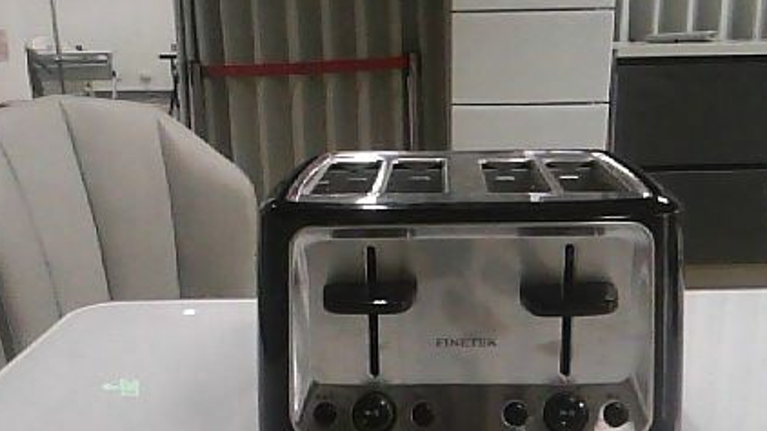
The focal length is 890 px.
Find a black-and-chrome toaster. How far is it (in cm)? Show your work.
Pixel: (455, 297)
Edges: (260, 309), (680, 309)
Size in the image = 680 - 260 = 420 px
Actual size ≈ 24.7 cm
Distance from the camera = focal length * actual size / size in the image = 890 * 24.7 / 420 = 52.3 cm
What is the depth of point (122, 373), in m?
0.743
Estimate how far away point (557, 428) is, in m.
0.529
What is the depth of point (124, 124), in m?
1.582
